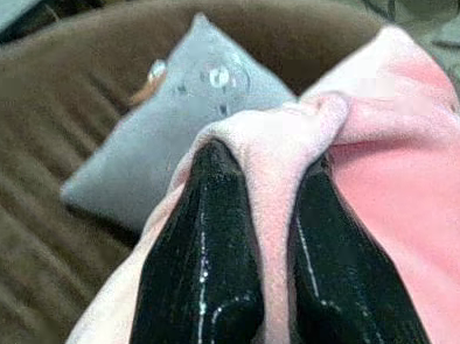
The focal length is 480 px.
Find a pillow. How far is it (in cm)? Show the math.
Position in the image: (214, 81)
Opposite edges: (109, 218), (247, 54)
Apparent span = sqrt((247 - 109)^2 + (218 - 54)^2) = 214 px
Actual span: about 25.9 cm
Depth = focal length * actual span / apparent span = 480 * 25.9 / 214 = 58.1 cm
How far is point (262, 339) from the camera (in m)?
0.07
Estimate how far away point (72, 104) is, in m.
0.61
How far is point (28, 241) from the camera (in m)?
0.52
